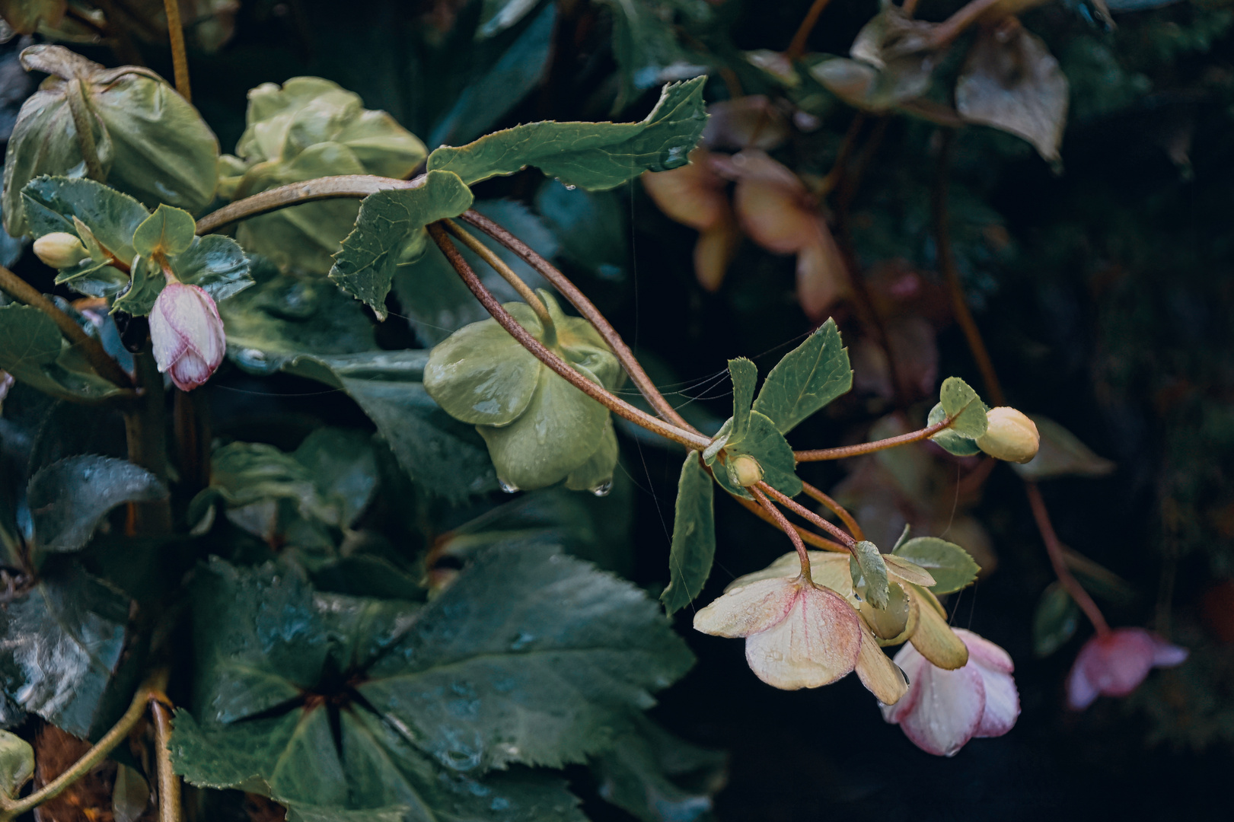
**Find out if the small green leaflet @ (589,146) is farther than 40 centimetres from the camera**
no

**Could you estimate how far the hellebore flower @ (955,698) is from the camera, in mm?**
About 242 millimetres.

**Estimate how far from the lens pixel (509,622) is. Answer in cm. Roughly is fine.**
31 centimetres or so.

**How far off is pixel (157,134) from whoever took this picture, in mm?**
The depth is 270 millimetres.

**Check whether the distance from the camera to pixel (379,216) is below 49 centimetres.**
yes

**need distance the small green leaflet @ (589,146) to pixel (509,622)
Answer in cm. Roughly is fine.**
Around 15 centimetres, point to point.

